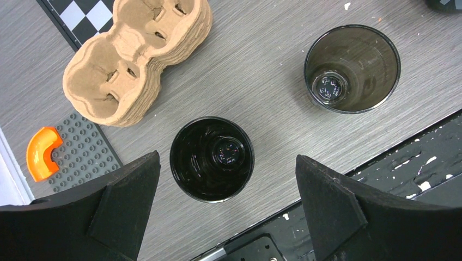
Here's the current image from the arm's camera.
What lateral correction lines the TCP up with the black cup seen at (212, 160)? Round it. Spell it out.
two centimetres left
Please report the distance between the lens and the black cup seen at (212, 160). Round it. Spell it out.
thirty-two centimetres
